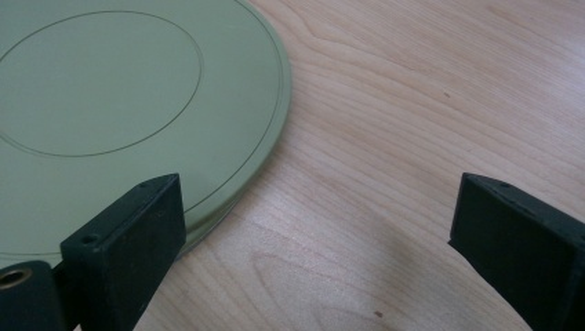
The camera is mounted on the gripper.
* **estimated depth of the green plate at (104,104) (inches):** 4.1
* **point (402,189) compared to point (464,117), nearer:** point (402,189)
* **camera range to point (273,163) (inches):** 5.1
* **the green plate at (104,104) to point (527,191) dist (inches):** 7.0
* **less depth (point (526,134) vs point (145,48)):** point (145,48)
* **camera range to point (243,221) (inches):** 4.6
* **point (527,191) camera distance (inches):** 5.3
